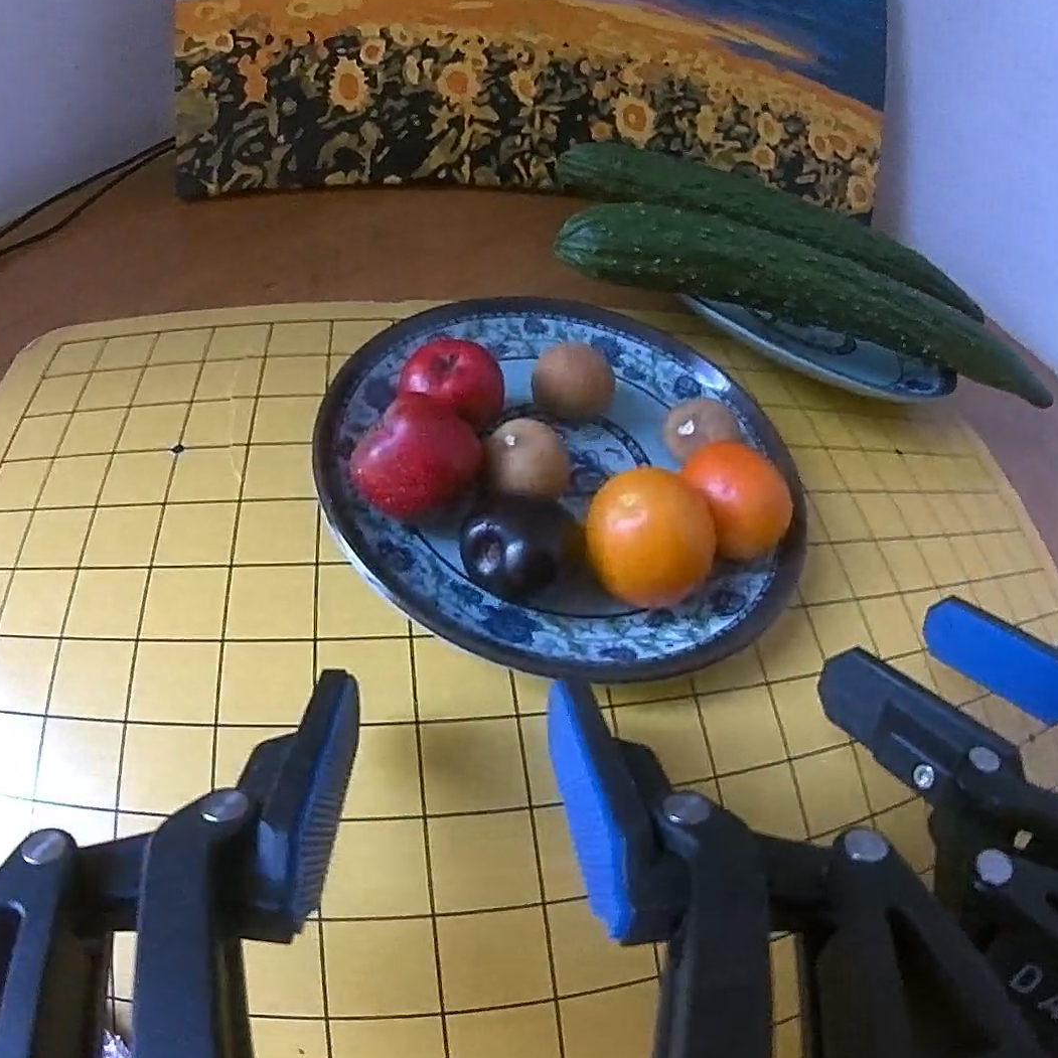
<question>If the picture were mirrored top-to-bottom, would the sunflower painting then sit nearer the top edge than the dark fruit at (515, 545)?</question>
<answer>No.</answer>
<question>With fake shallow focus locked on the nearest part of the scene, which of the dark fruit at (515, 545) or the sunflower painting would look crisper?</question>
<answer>The dark fruit.</answer>
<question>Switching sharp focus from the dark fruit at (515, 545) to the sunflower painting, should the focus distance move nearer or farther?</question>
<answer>Farther.</answer>
